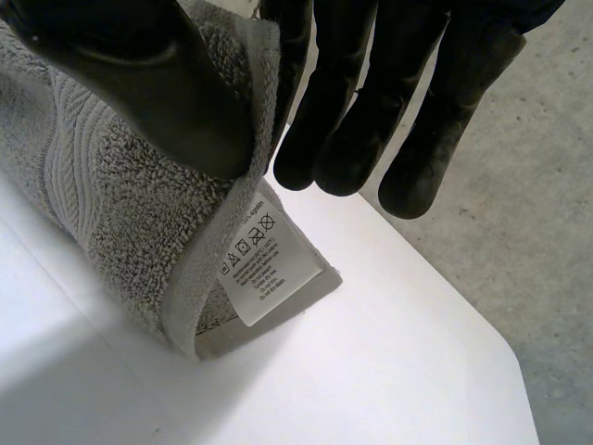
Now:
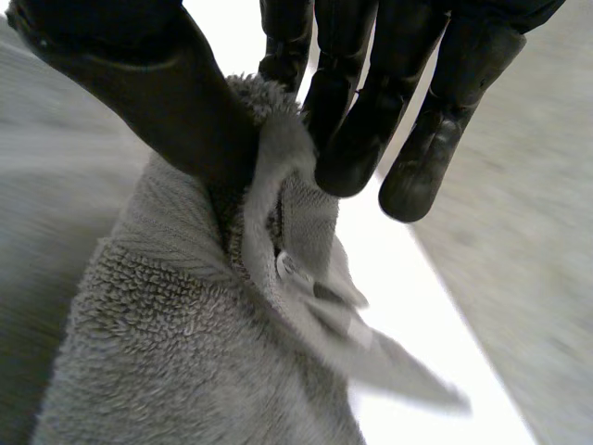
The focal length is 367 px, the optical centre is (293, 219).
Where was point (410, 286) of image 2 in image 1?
[327, 195]
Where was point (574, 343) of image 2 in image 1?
[473, 206]
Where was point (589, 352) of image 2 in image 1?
[485, 209]
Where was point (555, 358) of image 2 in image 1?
[463, 224]
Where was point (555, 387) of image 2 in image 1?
[470, 250]
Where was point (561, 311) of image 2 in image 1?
[457, 183]
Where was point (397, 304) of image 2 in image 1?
[316, 207]
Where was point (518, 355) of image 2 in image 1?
[436, 234]
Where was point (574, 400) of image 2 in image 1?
[485, 254]
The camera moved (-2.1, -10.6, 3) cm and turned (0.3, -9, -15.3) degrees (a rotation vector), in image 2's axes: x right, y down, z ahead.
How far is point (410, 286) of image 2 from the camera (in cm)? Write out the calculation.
Match in image 1: (327, 195)
Lens distortion: small
Without the rotation = (327, 195) rotated by (-0.3, 9, 15.3) degrees = (391, 214)
Disparity in y = 214 − 286 = -72 px
Pixels from centre = 214 − 219 = -5 px
Depth = (focal length × move down − pixels from centre × move ahead) ÷ disparity = (367 × (-10.6) − (-5) × 3) ÷ (-72) = (-3890.2 − (-15)) ÷ (-72) = -3875.2 ÷ (-72) = 53.8 cm
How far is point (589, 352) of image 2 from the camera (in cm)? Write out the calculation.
Match in image 1: (485, 209)
Lens distortion: small
Without the rotation = (485, 209) rotated by (-0.3, 9, 15.3) degrees = (560, 274)
Disparity in y = 274 − 352 = -78 px
Pixels from centre = 274 − 219 = 55 px
Depth = (focal length × move down − pixels from centre × move ahead) ÷ disparity = (367 × (-10.6) − 55 × 3) ÷ (-78) = (-3890.2 − 165) ÷ (-78) = -4055.2 ÷ (-78) = 52.0 cm
